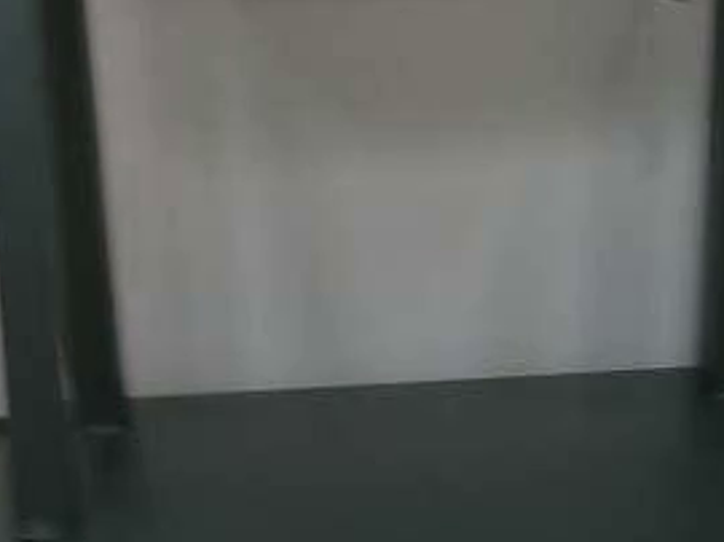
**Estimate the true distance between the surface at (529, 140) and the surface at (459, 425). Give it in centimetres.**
27 cm

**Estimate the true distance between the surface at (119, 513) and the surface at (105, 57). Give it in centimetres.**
43 cm

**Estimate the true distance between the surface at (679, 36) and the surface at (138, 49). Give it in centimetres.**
47 cm

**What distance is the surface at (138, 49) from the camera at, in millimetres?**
930 mm

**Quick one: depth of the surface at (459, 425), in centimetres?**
84 cm

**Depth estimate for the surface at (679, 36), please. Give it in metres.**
0.94 m

